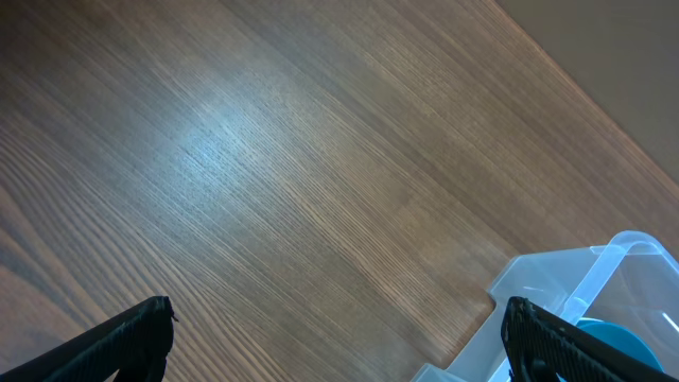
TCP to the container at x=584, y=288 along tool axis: 13.0 cm
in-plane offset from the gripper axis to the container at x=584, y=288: Right by 18.5 cm / down by 10.7 cm
